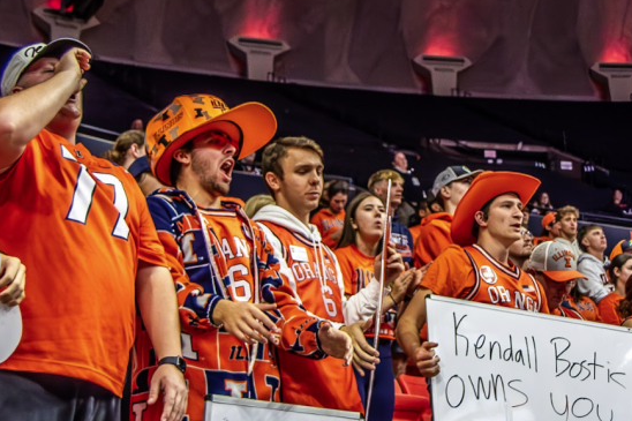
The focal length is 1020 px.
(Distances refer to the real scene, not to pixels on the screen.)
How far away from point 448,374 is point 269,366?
60 centimetres

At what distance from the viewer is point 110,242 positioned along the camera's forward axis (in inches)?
108

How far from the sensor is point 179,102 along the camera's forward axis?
12.2 feet

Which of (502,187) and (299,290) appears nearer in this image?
(299,290)

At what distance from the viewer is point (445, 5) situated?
17093 mm

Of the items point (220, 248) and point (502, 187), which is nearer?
point (220, 248)

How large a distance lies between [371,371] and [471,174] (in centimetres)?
309

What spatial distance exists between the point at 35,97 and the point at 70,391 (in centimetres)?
71

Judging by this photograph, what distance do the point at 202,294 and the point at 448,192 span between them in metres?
3.19

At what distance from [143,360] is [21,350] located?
0.96 m

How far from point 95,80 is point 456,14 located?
6.07 metres

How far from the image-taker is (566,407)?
139 inches

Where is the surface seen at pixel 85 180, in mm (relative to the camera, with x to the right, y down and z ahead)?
(-622, -80, 2797)

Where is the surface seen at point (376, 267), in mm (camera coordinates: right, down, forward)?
(314, 292, 5248)

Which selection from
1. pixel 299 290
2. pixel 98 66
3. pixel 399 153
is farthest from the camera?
pixel 98 66

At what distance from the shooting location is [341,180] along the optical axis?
7.13 m

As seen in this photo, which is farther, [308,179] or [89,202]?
[308,179]

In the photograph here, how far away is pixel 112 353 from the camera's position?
262cm

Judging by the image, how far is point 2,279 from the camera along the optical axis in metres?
2.23

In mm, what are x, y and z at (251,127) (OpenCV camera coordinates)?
(-230, -300, 3717)

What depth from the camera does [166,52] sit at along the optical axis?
52.7ft

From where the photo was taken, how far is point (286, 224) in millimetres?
3904

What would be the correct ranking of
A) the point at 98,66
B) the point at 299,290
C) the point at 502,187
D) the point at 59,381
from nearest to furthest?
the point at 59,381, the point at 299,290, the point at 502,187, the point at 98,66
